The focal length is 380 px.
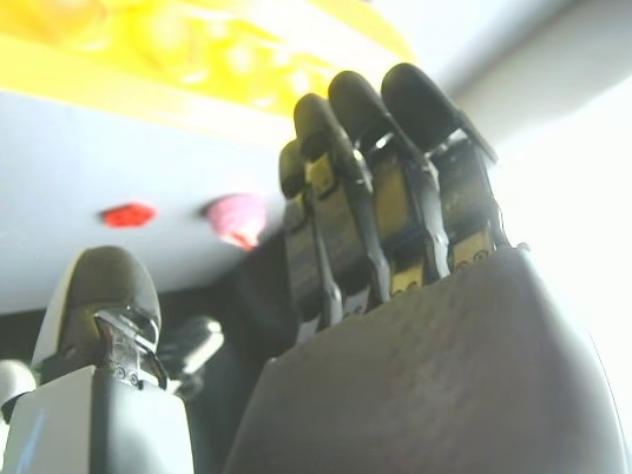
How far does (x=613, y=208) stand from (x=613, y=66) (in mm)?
122

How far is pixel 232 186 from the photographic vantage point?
1.446ft

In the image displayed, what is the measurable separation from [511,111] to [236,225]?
0.316 m

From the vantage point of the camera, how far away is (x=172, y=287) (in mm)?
754

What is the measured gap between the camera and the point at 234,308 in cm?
81.4

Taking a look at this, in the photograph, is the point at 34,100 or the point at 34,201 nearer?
the point at 34,100

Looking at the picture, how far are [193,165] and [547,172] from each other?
33.9 centimetres

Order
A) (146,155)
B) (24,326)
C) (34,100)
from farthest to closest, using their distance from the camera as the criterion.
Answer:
(24,326)
(146,155)
(34,100)

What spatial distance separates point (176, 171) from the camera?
0.376 meters

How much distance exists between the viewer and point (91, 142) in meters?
0.301

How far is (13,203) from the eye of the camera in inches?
13.49

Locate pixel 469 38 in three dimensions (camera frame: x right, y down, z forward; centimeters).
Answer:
(12.9, -16.6, 31.4)

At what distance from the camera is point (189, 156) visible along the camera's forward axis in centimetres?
35.6

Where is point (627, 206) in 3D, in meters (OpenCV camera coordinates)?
(0.274, -0.027, 0.322)

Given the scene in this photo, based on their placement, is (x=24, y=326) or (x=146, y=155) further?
(x=24, y=326)

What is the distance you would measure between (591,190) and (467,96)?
14.9 cm

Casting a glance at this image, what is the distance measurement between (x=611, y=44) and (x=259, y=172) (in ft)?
1.105

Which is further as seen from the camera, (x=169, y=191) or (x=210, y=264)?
(x=210, y=264)

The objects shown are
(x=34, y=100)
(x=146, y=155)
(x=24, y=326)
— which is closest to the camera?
(x=34, y=100)

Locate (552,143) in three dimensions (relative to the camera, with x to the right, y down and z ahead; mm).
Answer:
(211, -84, 333)

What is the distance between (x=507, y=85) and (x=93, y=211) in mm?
427

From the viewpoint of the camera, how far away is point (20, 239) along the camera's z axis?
1.340ft

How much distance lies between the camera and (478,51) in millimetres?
334
